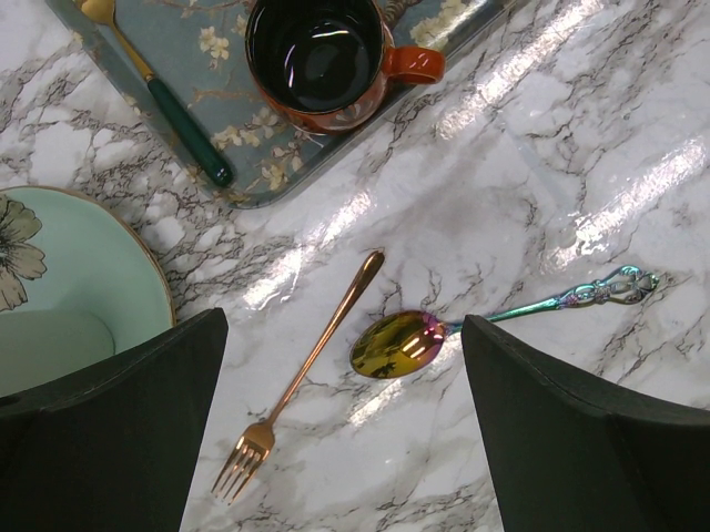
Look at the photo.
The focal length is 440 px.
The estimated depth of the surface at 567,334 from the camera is 29.3 centimeters.
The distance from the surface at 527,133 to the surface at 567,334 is 13.6 centimeters.
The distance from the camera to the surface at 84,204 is 29.2 centimeters.
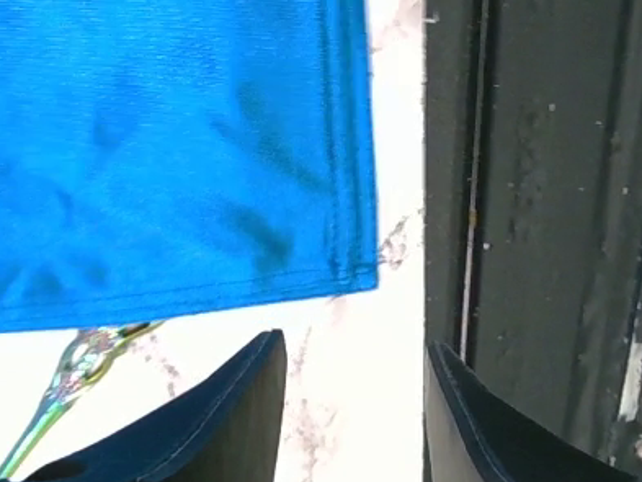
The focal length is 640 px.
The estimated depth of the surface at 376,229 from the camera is 21.3 centimeters.
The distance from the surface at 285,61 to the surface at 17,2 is 7.3 centimeters.
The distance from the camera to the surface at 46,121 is 19.4 centimeters.
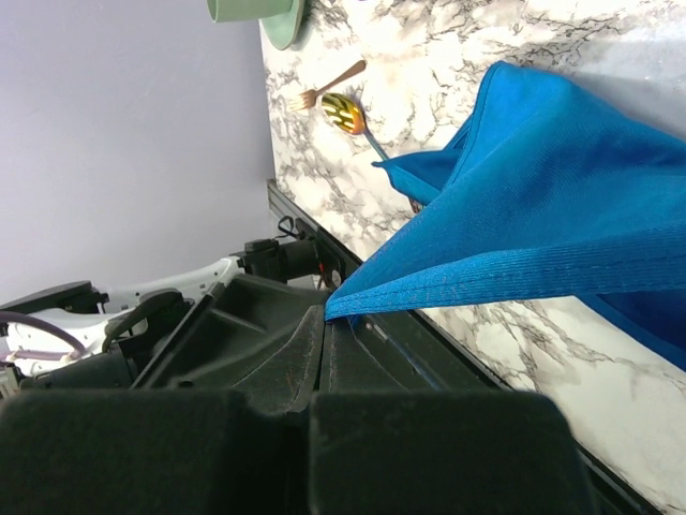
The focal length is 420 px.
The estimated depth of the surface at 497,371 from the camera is 37.4 centimeters.
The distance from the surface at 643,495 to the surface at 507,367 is 12.2 centimeters.
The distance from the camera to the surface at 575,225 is 19.4 centimeters.
